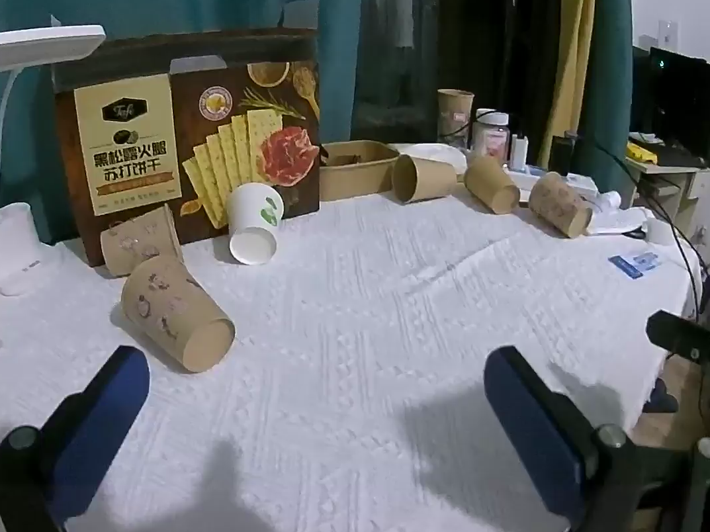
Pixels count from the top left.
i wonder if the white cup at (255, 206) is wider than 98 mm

no

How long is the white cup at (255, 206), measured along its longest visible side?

103 mm

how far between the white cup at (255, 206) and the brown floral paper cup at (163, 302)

193 mm

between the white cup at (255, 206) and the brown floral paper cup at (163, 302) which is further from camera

the white cup

